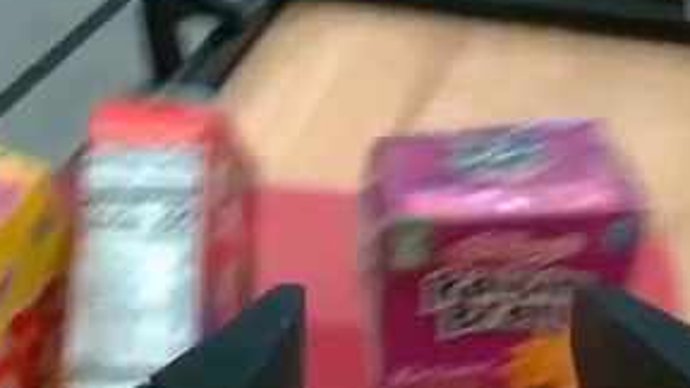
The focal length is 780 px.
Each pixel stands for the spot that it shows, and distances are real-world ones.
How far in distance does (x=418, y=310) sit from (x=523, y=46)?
0.325 m

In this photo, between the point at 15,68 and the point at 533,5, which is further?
the point at 15,68

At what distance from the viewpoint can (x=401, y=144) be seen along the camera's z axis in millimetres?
228

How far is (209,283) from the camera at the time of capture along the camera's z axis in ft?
0.747

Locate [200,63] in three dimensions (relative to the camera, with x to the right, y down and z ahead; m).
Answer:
(-0.088, -0.079, 0.472)

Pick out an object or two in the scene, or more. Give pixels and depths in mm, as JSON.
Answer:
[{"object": "red-and-white box", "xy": [159, 291], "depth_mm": 217}, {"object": "pink box", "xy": [501, 291], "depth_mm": 220}]

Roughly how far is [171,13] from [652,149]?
1.017ft

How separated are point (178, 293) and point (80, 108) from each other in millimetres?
1868

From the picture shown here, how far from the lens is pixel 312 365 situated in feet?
1.037

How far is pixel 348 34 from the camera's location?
522 millimetres

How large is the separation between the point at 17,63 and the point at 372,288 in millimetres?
2160

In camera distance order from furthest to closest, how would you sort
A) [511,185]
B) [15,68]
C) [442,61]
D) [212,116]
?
[15,68]
[442,61]
[212,116]
[511,185]

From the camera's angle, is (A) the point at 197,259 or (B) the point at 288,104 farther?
(B) the point at 288,104

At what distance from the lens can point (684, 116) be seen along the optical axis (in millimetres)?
443

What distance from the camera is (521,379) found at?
0.247 metres

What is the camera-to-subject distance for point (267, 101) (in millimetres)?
464

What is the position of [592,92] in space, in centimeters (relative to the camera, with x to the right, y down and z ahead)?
(15.0, -6.2, 46.5)

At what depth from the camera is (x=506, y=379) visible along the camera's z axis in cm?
24.7
